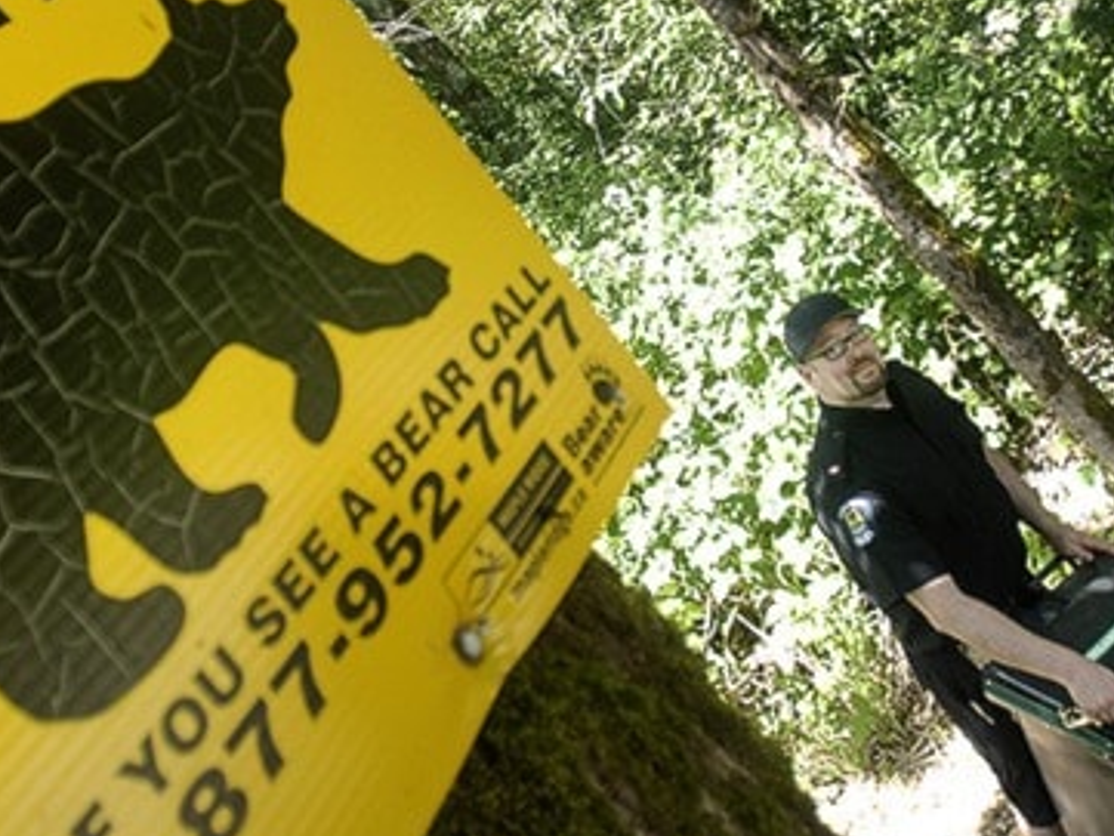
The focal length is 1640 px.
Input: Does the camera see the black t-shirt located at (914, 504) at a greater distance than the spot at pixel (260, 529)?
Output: Yes
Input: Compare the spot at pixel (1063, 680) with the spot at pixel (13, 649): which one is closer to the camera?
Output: The spot at pixel (13, 649)
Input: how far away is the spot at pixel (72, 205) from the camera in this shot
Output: 1.71 m
